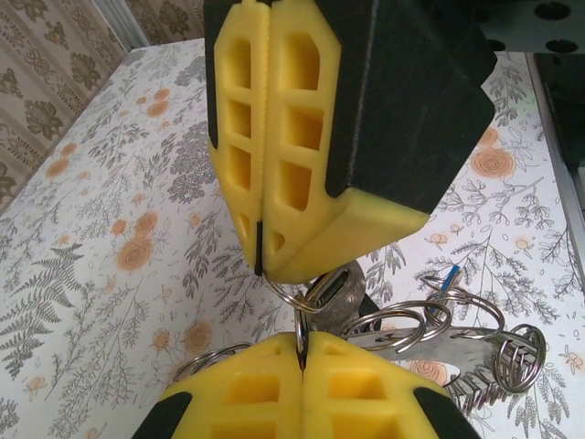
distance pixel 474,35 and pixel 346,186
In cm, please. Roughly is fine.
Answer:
5 centimetres or so.
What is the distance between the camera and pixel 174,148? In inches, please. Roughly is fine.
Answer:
Around 20 inches.
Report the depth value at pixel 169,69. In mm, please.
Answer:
The depth is 652 millimetres.
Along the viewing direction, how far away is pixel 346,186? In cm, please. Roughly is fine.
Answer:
I'd say 6 centimetres.
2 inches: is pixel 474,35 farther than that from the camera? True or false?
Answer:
True
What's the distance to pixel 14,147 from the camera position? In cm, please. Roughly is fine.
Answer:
57 centimetres from the camera.
